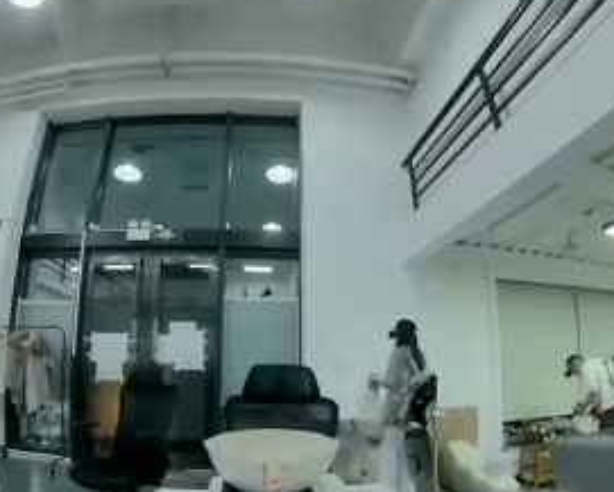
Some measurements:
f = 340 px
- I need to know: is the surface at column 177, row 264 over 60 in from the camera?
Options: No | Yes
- Yes
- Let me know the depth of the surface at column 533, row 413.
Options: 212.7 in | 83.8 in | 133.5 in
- 133.5 in
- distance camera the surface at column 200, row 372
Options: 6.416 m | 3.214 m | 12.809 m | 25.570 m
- 3.214 m
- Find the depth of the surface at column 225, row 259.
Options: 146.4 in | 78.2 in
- 146.4 in
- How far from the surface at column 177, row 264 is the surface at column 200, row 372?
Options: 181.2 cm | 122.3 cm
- 122.3 cm
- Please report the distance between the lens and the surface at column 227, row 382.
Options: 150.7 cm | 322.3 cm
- 322.3 cm
